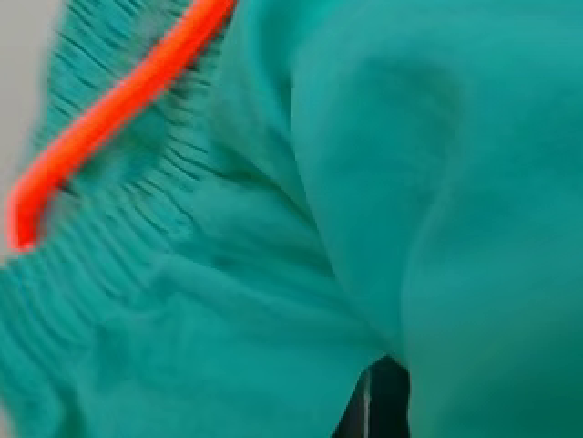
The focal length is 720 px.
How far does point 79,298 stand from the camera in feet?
0.388

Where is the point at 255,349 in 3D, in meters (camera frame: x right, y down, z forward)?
(-0.005, 0.019, 0.104)

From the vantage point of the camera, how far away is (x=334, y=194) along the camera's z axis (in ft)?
0.289

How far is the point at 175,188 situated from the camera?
0.122m

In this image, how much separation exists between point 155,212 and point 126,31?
0.041 meters

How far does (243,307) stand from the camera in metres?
0.108

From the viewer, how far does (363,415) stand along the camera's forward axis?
0.238 feet

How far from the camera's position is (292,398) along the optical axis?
96mm

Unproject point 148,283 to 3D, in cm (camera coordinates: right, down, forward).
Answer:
(-2.2, 1.0, 11.7)

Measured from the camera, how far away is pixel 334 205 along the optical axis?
0.088 m

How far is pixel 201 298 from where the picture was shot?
11.3 cm

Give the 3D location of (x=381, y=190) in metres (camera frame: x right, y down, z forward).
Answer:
(0.011, -0.003, 0.084)

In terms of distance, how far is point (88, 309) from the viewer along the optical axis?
11.7 centimetres
